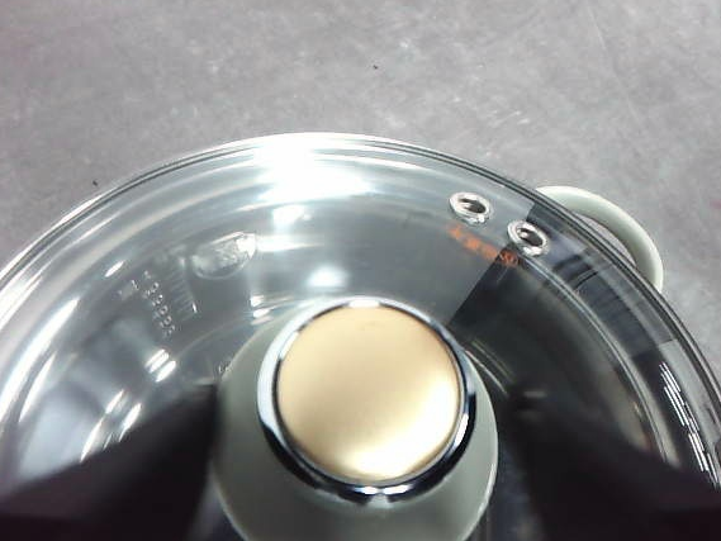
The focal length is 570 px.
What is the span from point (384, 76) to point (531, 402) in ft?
1.245

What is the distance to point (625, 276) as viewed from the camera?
21.2 centimetres

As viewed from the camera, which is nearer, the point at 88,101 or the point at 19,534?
the point at 19,534

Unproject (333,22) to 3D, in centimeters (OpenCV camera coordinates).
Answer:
(-2.2, -20.4, 47.8)

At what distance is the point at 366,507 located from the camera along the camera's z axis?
0.114 m

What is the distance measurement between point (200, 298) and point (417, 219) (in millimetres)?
87

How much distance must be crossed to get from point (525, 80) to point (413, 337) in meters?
0.400

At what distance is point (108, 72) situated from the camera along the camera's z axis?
422 mm

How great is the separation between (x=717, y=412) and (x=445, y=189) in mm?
119

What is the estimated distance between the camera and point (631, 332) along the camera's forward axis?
0.671 ft

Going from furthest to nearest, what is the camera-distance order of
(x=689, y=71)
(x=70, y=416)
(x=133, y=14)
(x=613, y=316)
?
1. (x=689, y=71)
2. (x=133, y=14)
3. (x=613, y=316)
4. (x=70, y=416)

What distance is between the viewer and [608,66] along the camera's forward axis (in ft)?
1.611

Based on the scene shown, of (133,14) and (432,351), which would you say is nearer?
(432,351)

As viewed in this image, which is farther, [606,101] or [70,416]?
[606,101]

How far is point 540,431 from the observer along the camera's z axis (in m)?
0.114

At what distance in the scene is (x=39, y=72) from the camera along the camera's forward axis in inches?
16.45

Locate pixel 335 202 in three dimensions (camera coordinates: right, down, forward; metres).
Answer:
(-0.010, -0.026, 0.217)

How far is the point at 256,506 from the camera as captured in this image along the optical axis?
0.393ft

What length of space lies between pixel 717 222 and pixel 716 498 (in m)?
0.398

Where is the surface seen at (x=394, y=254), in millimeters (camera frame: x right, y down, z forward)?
(13, -6, 223)

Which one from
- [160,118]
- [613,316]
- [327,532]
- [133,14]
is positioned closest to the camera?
[327,532]

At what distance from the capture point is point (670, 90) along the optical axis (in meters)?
0.483

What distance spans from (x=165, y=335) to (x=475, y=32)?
40.2 cm
